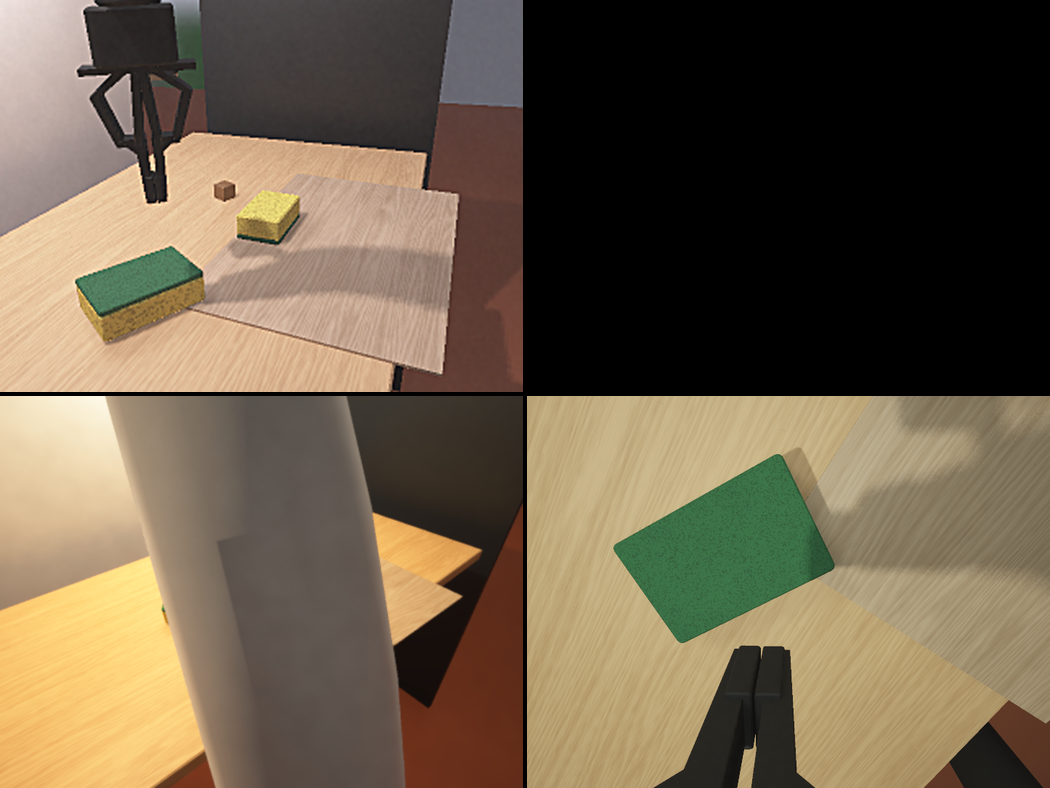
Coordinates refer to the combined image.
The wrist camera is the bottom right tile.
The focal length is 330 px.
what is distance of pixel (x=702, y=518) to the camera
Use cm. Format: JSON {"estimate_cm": 18.3}
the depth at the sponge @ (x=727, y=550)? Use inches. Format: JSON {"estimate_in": 7.4}
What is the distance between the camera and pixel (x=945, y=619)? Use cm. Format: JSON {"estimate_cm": 24.2}
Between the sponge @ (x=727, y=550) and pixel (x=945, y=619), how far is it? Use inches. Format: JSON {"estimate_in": 6.6}
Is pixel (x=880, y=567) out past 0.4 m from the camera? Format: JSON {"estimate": false}
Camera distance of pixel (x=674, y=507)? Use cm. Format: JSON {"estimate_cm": 21.7}
